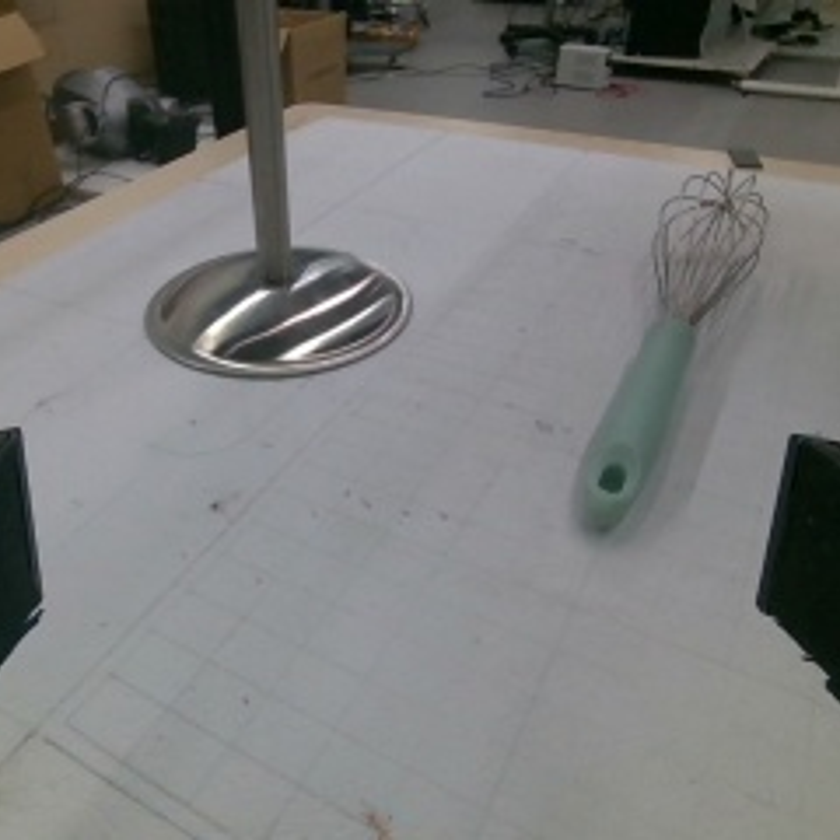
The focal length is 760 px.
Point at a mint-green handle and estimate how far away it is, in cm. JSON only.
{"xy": [617, 463], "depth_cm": 28.5}
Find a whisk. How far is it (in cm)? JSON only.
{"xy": [712, 218], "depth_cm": 51.3}
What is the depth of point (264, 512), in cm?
29.8
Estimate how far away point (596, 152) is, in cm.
65.2
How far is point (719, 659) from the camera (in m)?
0.24
